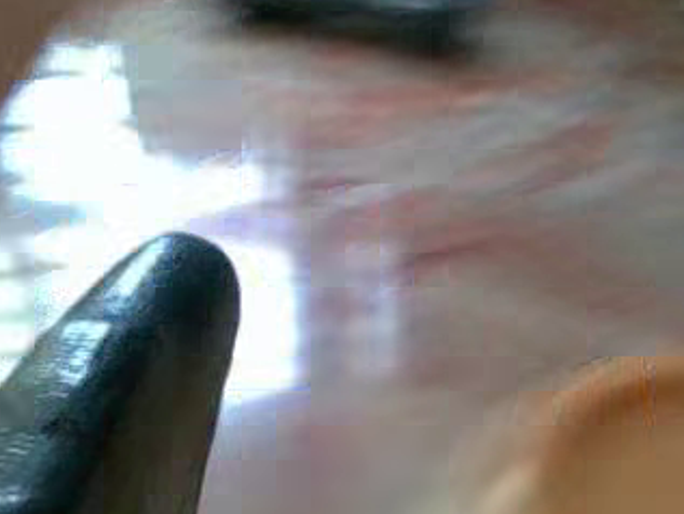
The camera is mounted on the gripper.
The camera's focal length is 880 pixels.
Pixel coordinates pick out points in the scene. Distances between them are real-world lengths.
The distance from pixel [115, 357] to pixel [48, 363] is 5 mm.
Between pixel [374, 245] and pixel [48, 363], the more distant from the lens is pixel [374, 245].
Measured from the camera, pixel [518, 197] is 433 mm away.
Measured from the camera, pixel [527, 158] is 476 mm away.
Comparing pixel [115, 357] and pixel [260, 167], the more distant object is pixel [260, 167].
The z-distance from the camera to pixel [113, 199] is 415 mm.
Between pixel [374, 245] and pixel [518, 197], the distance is 91 mm.
